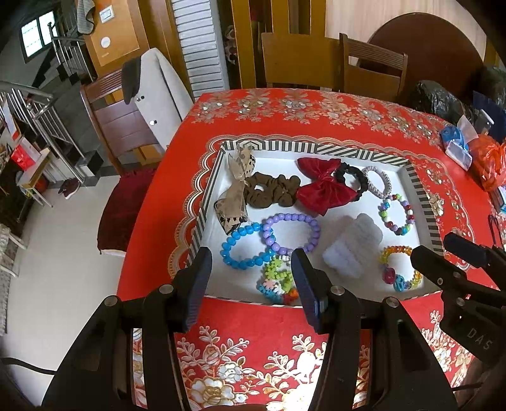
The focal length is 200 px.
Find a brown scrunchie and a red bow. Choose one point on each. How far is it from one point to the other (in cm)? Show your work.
Brown scrunchie: pixel (280, 190), depth ≈ 24.9 cm
Red bow: pixel (324, 194), depth ≈ 24.2 cm
Offset across the image ≈ 5.8 cm
Depth offset = 24.9 - 24.2 = 0.7 cm
Distance = √(offset across the image² + depth offset²) = √(5.8² + 0.7²) = 5.8 cm
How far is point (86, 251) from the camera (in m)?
1.059
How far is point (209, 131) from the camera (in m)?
0.375
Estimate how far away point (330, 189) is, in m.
0.246
